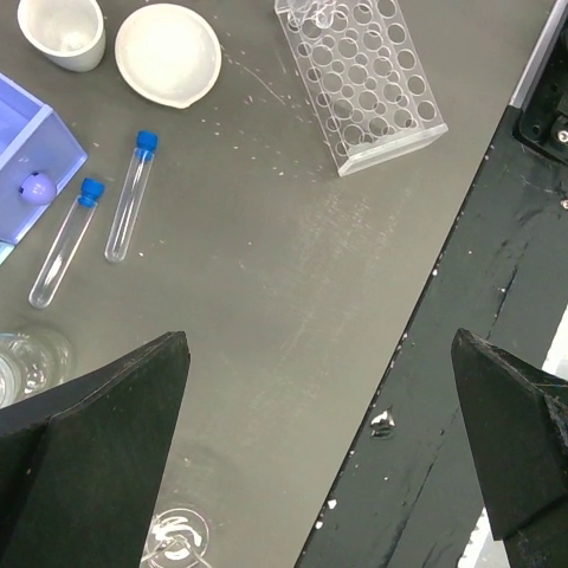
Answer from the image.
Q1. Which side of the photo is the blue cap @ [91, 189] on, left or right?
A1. Left

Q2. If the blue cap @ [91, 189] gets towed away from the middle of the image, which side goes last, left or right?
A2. Right

